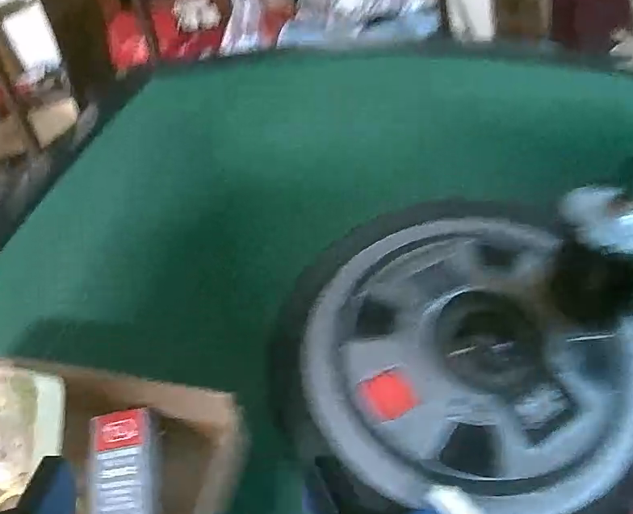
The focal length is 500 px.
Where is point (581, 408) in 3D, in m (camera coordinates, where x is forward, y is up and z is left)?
(0.205, -0.062, -0.130)

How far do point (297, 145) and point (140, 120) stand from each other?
0.687 feet

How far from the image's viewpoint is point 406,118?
0.416m

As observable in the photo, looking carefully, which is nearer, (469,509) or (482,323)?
(469,509)

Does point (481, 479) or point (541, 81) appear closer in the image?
point (481, 479)

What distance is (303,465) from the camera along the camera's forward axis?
0.669ft

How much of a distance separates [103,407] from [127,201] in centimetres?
20.9

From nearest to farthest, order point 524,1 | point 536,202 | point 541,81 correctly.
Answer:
point 536,202
point 541,81
point 524,1

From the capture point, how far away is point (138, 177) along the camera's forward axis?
1.351ft

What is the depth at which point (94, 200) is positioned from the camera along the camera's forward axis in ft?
1.309

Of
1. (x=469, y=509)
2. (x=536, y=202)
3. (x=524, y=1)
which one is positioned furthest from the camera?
(x=524, y=1)

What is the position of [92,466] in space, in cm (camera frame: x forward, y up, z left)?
(18.0, -8.8, 9.2)

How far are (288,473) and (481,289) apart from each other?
0.143 m

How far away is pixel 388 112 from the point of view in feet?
1.400

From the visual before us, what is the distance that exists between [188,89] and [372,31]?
1193 millimetres

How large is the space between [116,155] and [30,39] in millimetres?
2357

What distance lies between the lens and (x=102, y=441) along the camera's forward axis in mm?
189

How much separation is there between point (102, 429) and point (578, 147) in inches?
15.33

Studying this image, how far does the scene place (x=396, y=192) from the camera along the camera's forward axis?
1.110 feet

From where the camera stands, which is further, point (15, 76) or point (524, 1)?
point (15, 76)

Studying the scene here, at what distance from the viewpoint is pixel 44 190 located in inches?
16.99

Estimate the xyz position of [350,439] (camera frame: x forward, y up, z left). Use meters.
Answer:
(0.211, -0.079, -0.017)

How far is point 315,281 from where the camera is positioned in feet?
0.940
